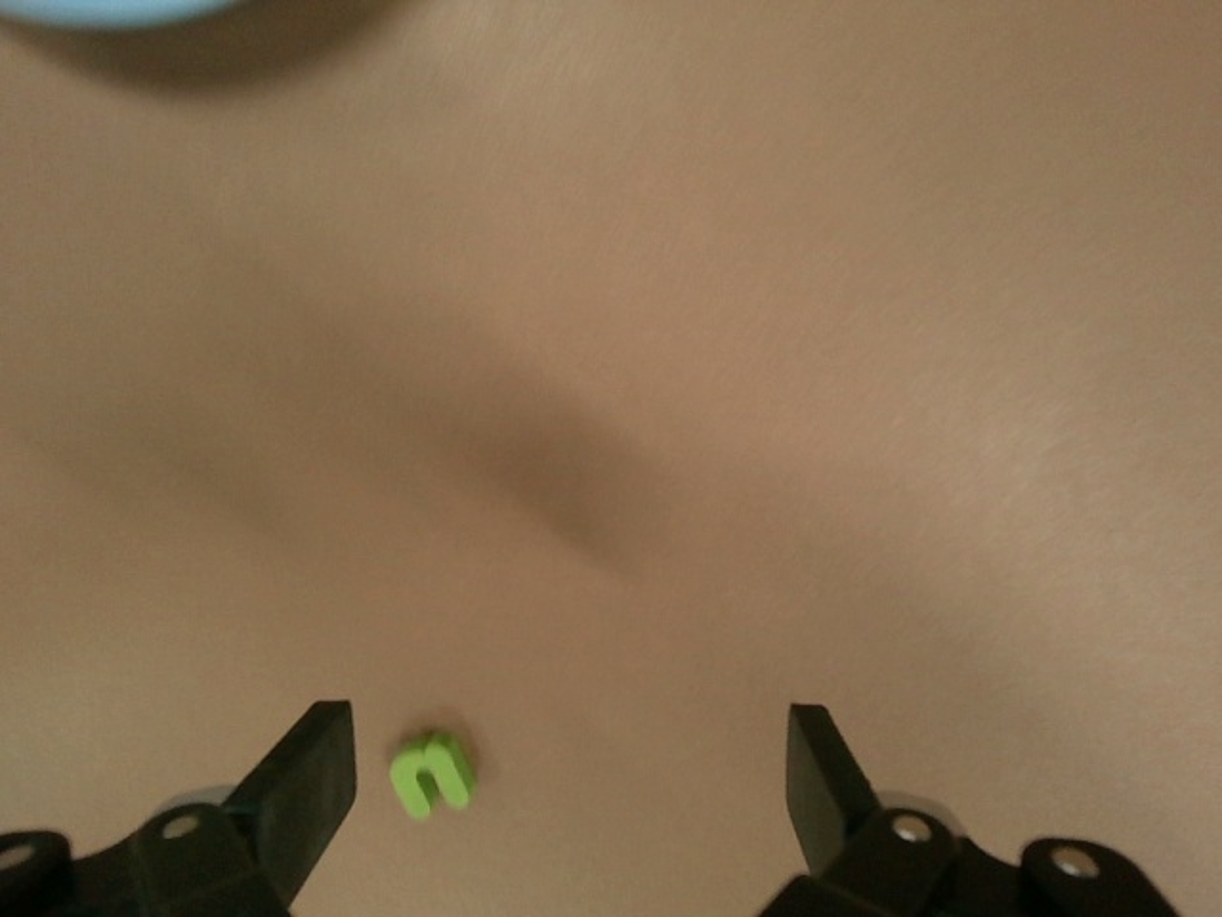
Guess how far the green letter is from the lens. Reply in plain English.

24.2 centimetres or so.

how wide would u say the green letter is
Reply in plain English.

That'd be about 2.5 centimetres.

